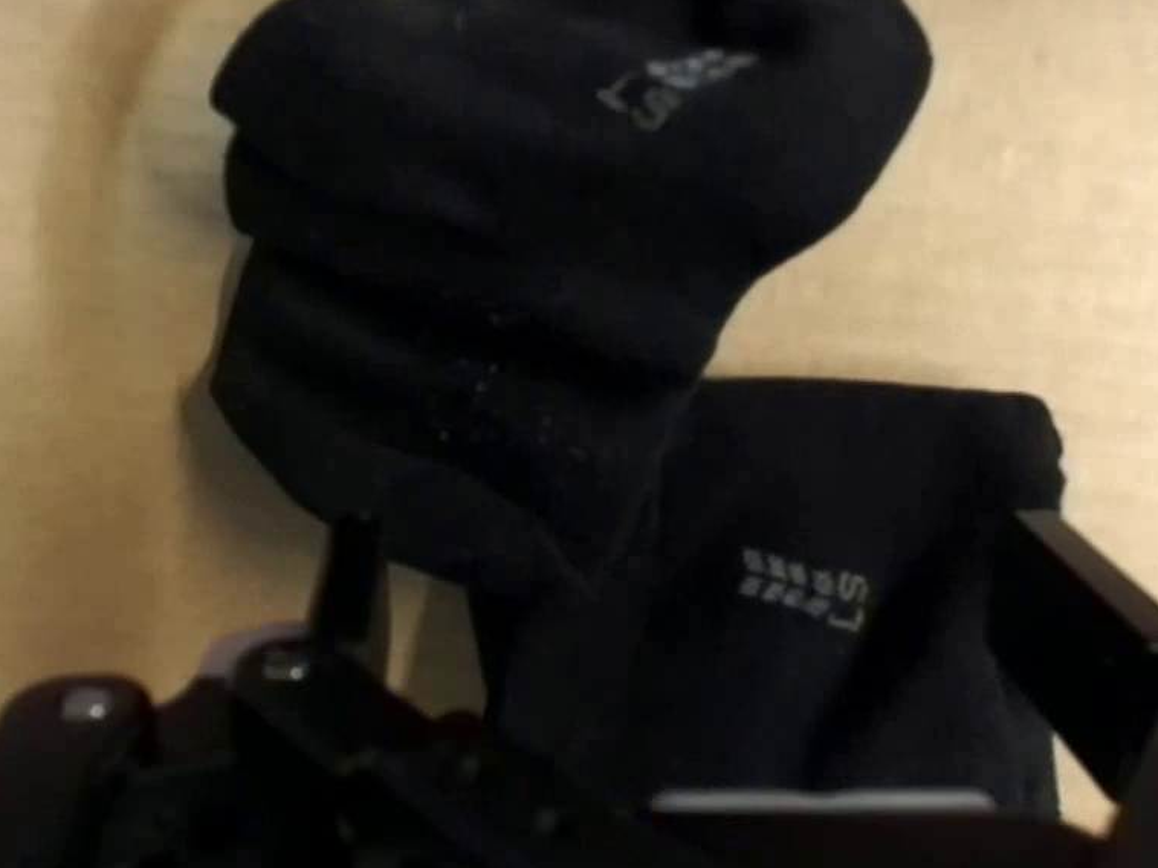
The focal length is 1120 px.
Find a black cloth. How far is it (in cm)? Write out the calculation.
Location: (559, 130)
Endpoints: (276, 3), (726, 317)
Size in the image = sqrt((726 - 276)^2 + (317 - 3)^2) = 549 px
Actual size ≈ 8.2 cm
Distance = focal length * actual size / size in the image = 1120 * 8.2 / 549 = 16.7 cm
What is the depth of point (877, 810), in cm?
9.7
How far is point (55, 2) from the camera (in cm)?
19.4
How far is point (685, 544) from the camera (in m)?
0.20
